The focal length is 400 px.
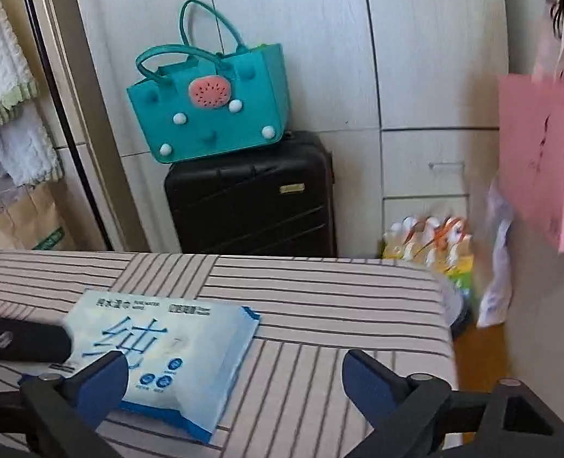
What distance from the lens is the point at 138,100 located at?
786 mm

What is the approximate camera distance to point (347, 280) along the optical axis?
0.848 ft

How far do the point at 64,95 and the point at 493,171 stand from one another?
4.157 ft

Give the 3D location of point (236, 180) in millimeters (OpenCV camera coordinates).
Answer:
(-91, -99, 822)

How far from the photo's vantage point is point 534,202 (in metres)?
0.626

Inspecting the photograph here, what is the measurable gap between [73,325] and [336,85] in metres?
0.854

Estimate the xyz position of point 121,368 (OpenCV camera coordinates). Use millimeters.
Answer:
(-49, 42, 112)

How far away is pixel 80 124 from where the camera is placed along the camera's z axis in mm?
1146

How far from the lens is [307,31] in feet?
2.838

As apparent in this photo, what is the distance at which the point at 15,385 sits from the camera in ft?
0.638

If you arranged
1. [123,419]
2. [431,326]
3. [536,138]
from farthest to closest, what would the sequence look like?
[536,138], [431,326], [123,419]

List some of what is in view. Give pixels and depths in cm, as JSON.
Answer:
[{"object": "wet wipes pack", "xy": [161, 357], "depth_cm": 18.9}]

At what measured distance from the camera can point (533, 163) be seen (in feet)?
2.056

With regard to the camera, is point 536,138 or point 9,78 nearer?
point 536,138

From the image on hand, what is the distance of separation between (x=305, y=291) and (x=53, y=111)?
1228mm

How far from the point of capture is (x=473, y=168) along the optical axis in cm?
98.7

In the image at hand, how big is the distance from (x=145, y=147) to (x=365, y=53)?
24.50 inches
